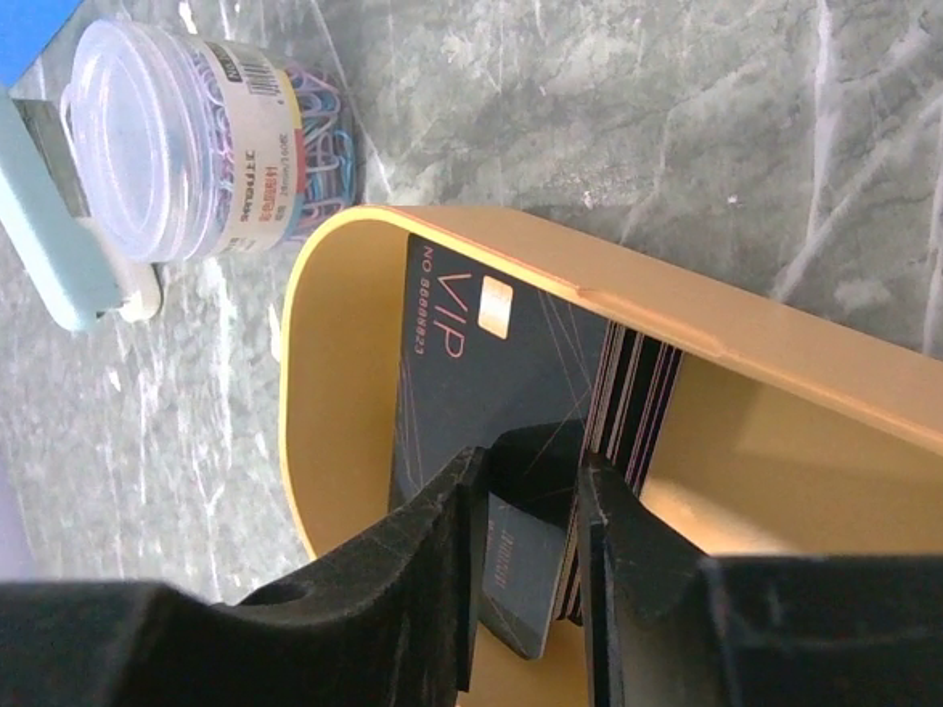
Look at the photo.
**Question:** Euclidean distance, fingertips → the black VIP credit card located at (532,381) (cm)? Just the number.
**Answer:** 2.2

